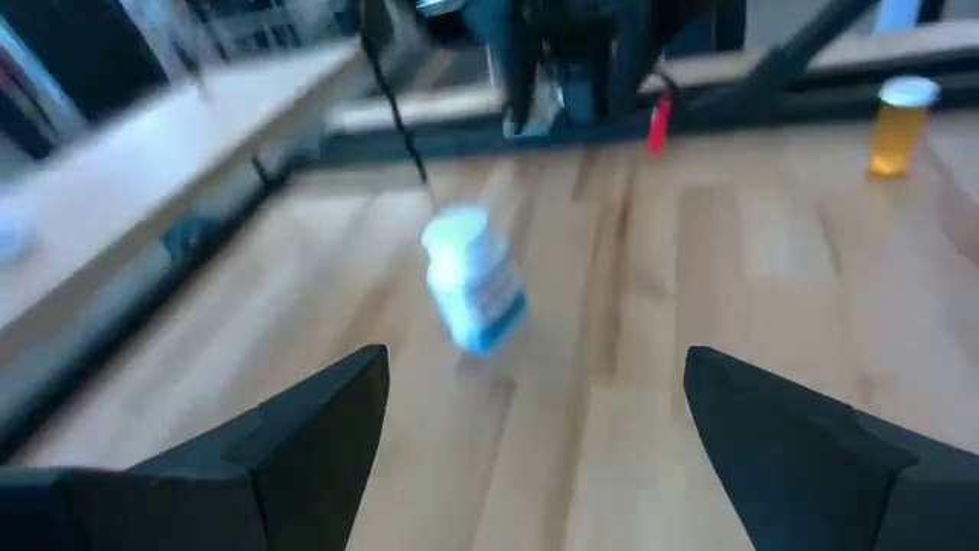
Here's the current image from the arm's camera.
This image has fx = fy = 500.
side offset the white cap @ (909, 92): right by 25.4 centimeters
the small white bottle @ (474, 274) distance (gripper tips): 17.6 centimeters
the white cap @ (909, 92) distance from lens: 31.3 centimeters
tool-frame up/down offset to the white cap @ (909, 92): up by 6.1 centimeters
